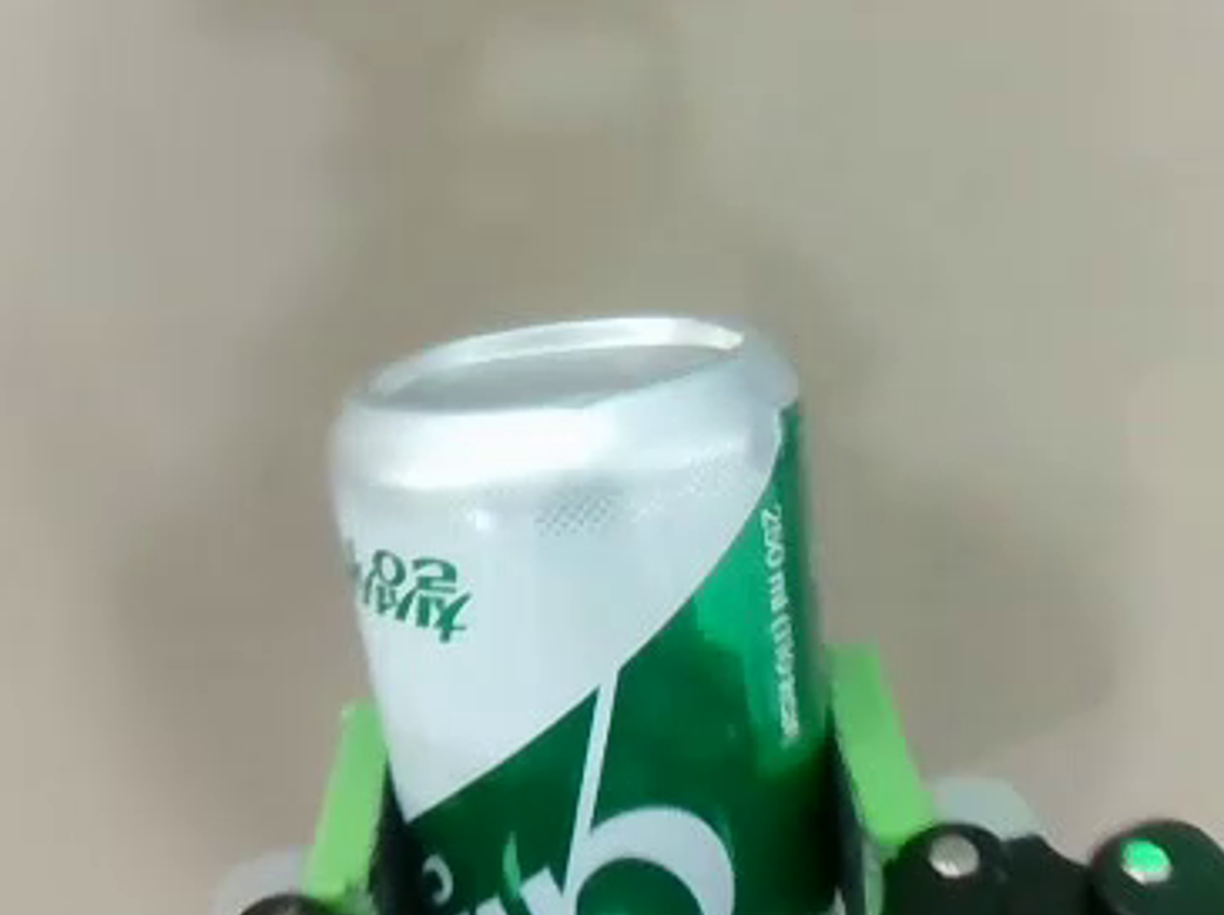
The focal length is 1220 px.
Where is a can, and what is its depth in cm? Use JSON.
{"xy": [571, 521], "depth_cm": 11.1}
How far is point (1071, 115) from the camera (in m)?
0.19
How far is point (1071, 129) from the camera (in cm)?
18.7
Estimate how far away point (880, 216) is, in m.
0.19
